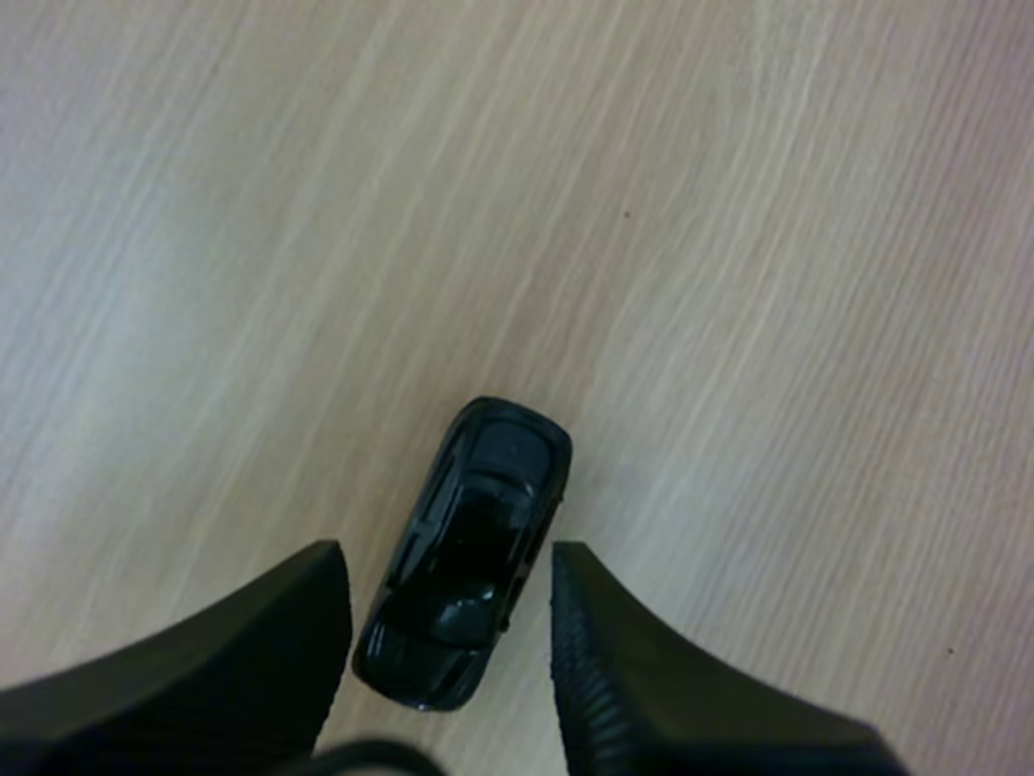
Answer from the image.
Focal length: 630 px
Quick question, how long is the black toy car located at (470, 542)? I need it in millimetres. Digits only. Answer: 66
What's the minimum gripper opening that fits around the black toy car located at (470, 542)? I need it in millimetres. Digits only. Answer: 26
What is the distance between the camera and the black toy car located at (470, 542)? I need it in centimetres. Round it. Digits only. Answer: 13
